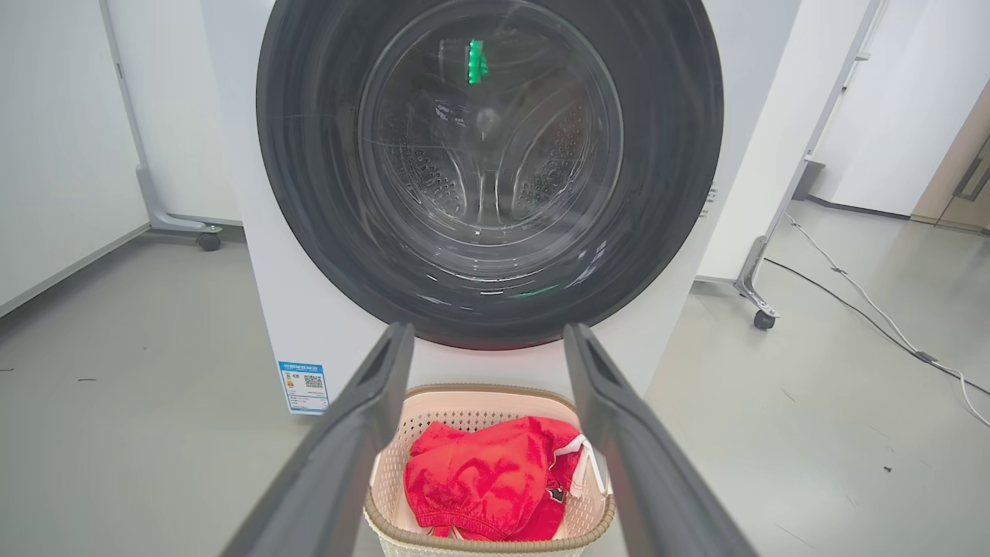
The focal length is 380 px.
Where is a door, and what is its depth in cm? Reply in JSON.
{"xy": [488, 155], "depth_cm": 44.7}
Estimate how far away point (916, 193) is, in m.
2.752
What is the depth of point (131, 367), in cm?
68.3
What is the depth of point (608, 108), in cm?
38.9
